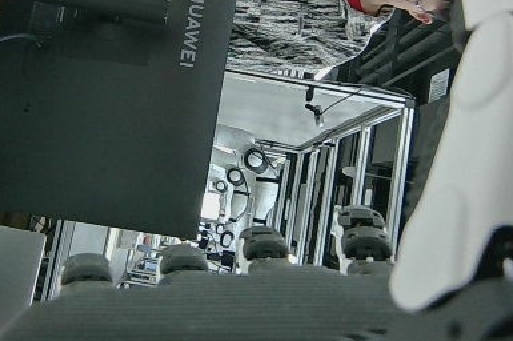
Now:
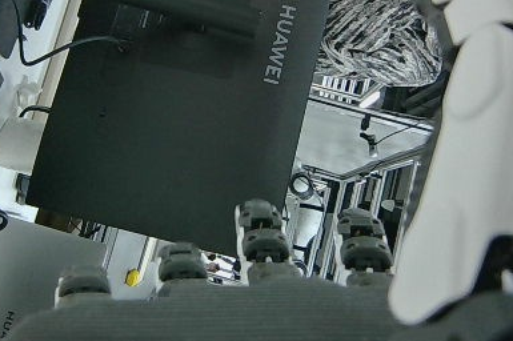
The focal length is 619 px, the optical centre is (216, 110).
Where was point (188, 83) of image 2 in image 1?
[107, 73]
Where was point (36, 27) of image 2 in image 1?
out of view
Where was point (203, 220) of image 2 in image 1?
[130, 202]
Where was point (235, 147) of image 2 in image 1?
[156, 130]
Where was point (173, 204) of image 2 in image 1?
[101, 190]
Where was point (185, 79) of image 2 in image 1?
[104, 69]
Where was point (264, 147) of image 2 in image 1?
[183, 128]
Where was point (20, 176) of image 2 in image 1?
out of view
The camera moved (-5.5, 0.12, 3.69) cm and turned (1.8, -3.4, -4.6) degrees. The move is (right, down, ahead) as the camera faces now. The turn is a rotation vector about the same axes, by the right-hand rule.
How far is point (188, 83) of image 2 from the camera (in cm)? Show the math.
In image 1: (107, 73)
Lens distortion: small
Without the rotation = (107, 73) rotated by (-1.8, 3.4, 4.6) degrees = (147, 86)
Shift in x = 147 - 188 = -41 px
Pixels from centre = 147 - 216 = -69 px
Depth = (focal length * move right - pixels from centre * move ahead) / shift = (619 * (-5.5) - (-69) * 3.69) / (-41) = (-3404.5 - (-254.61)) / (-41) = -3149.89 / (-41) = 76.8 cm
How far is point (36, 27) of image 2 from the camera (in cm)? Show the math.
In image 1: out of view, so can't triangulate
Depth: about 89.3 cm
